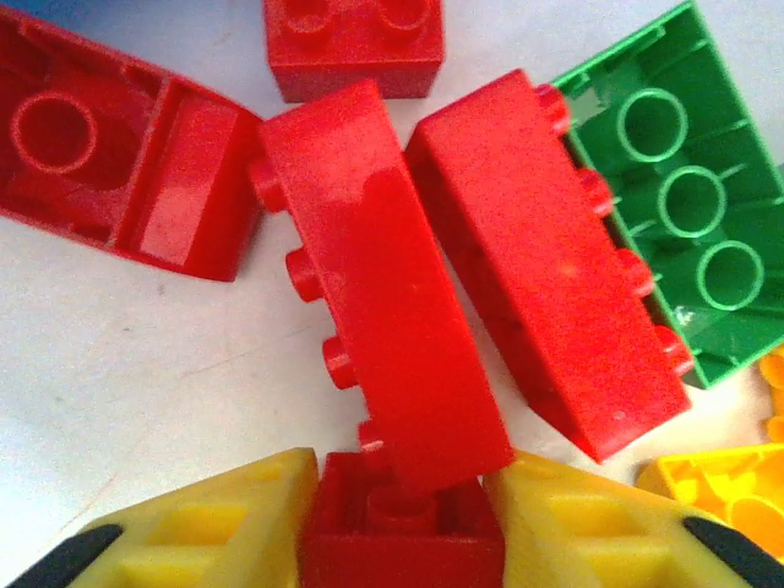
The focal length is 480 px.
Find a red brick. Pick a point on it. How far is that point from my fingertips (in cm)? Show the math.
Where the fingertips would meet: at (400, 472), depth ≈ 9.4 cm
Red brick: at (399, 540), depth ≈ 7.2 cm
Ahead = object depth - fingertip depth = 7.2 - 9.4 = -2.2 cm
Right of the fingertips ≈ 0.0 cm
Down from the fingertips ≈ 0.3 cm
Distance = √(ahead² + right² + down²) = √((-2.2)² + 0.0² + 0.3²) = 2.2 cm
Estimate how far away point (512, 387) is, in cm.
10.9
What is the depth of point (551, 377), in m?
0.078
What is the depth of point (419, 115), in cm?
10.3
